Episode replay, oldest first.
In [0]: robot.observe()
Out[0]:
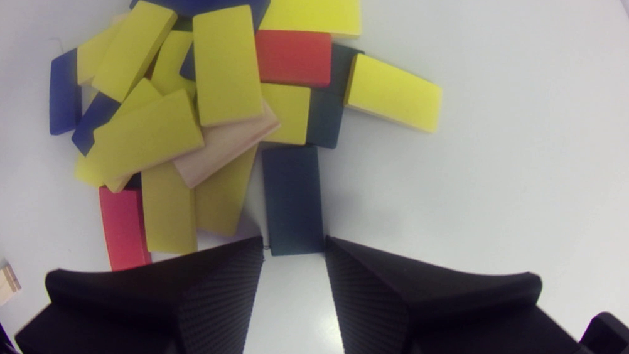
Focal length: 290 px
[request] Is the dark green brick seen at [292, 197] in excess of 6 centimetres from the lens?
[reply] yes
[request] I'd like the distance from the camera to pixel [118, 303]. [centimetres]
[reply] Roughly 4.2 centimetres from the viewpoint.
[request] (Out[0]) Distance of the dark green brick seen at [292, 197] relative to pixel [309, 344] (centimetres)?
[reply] About 7.3 centimetres apart.
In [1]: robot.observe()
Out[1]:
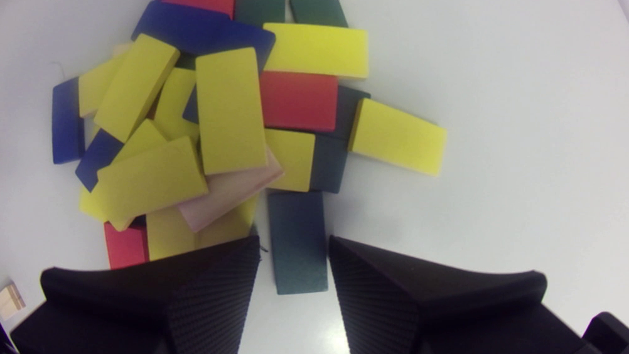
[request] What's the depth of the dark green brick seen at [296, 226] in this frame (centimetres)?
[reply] Maybe 11.1 centimetres.
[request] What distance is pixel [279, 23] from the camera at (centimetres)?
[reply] Around 10.1 centimetres.
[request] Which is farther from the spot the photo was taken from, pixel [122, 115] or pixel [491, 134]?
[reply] Pixel [491, 134] is the farther one.
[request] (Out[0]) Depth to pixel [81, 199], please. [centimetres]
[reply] Depth: 10.6 centimetres.
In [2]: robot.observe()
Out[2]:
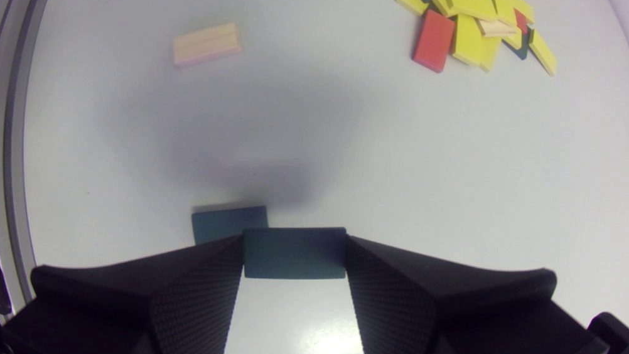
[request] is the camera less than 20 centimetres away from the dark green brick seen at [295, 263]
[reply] yes
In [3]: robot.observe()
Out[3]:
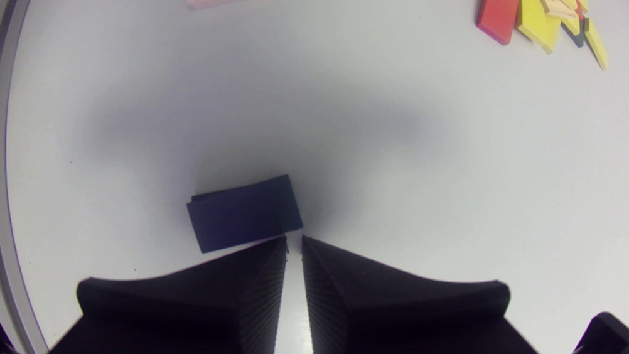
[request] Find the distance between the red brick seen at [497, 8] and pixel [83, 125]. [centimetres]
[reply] Best guess: 23.2 centimetres.
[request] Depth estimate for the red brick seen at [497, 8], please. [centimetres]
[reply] Roughly 11.5 centimetres.
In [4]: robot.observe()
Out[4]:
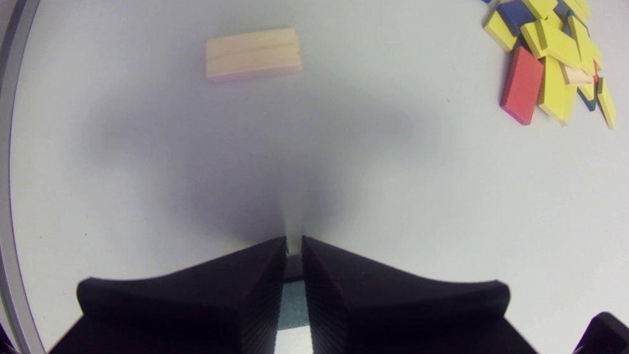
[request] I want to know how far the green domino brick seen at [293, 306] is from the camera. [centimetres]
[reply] Looks like 13.4 centimetres.
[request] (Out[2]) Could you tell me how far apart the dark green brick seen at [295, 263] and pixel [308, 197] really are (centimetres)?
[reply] Estimated: 3.7 centimetres.
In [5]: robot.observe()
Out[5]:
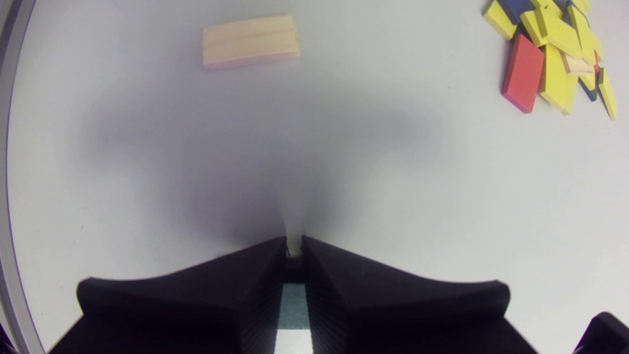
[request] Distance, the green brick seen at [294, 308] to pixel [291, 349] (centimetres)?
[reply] My estimate is 2.1 centimetres.
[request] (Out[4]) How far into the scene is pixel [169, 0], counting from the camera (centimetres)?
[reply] About 11.7 centimetres from the camera.
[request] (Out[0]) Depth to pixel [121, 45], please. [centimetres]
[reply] That's 8.8 centimetres.
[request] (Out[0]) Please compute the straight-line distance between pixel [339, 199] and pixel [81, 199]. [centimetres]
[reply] Roughly 12.4 centimetres.
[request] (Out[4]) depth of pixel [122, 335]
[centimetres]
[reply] Looks like 4.4 centimetres.
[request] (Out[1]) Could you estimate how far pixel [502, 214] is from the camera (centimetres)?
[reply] The camera is 12.4 centimetres from pixel [502, 214].
